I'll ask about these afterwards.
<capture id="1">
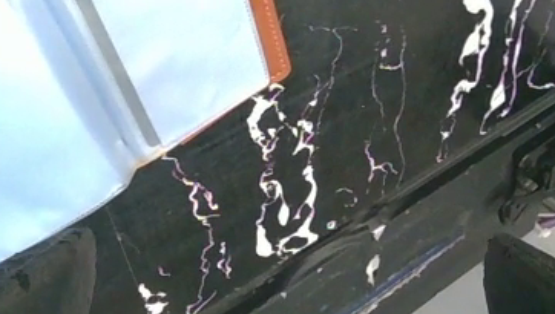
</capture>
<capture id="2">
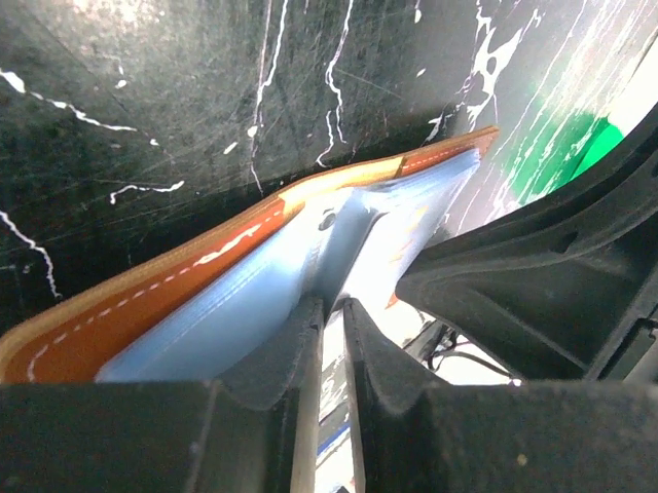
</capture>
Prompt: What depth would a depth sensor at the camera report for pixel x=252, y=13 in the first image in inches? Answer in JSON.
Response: {"estimate_in": 9.9}

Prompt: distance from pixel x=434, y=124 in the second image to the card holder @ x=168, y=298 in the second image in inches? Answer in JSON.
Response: {"estimate_in": 3.8}

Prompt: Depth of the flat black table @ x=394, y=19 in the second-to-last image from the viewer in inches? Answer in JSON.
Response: {"estimate_in": 12.4}

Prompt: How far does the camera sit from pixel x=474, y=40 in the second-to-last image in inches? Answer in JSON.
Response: {"estimate_in": 14.3}

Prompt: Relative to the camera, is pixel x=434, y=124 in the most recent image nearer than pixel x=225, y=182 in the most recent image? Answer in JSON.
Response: {"estimate": false}

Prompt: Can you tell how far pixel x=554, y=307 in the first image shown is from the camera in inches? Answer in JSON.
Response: {"estimate_in": 4.2}

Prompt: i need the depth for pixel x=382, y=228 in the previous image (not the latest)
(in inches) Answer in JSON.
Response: {"estimate_in": 16.5}

